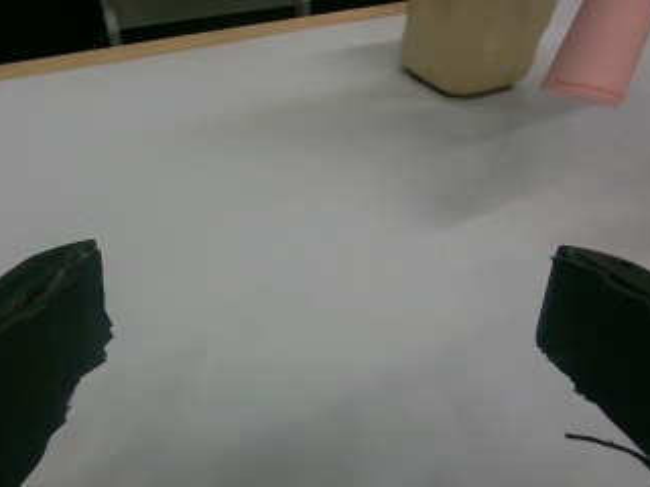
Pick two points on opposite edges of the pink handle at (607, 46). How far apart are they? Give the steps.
True size ≈ 2.9 cm
Edges: (570, 31), (639, 59)
Size in pixels = √((639 - 570)² + (59 - 31)²) = 74 px
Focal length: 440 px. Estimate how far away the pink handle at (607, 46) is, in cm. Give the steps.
Distance = focal length · true size / size in pixels = 440 · 2.9 / 74 = 17.2 cm
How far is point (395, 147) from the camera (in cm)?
27.9
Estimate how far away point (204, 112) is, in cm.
31.0
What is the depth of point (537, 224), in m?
0.226
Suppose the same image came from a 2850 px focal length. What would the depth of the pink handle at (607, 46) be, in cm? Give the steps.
Distance = focal length · true size / size in pixels = 2850 · 2.9 / 74 = 111.7 cm
